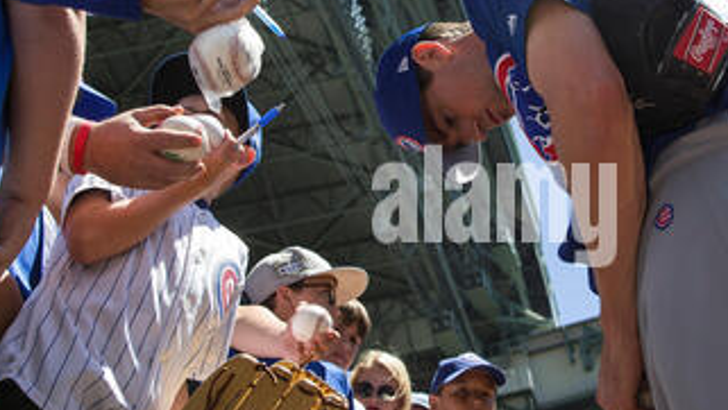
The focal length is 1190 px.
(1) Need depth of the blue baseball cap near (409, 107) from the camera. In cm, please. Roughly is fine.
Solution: 198
